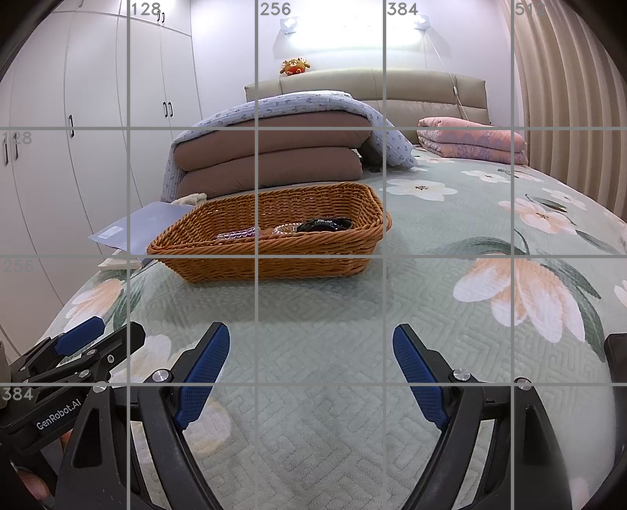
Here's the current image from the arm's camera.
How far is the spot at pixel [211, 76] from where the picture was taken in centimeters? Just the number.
152.0
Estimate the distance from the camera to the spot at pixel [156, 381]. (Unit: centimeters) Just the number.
6.4
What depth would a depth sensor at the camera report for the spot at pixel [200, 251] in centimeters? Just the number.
22.6
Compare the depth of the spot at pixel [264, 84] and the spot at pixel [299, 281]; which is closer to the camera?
spot at pixel [299, 281]
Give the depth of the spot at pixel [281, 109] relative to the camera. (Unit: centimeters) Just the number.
60.0
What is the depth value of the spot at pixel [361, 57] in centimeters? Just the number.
134.9
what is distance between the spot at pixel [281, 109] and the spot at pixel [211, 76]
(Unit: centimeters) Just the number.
170.7
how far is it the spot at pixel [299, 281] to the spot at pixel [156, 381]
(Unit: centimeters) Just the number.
20.7
